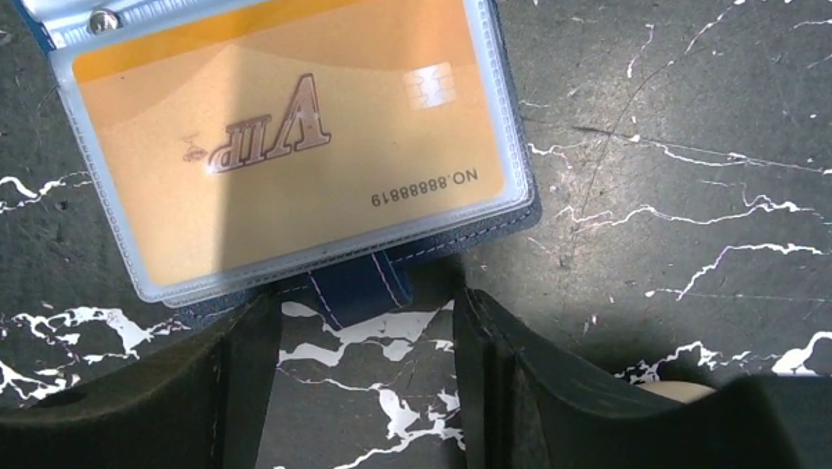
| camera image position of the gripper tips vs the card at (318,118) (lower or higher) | lower |
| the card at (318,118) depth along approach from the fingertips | 0.5 inches |
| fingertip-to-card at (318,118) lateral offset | 0.3 inches to the left |
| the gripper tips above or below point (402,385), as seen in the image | above |
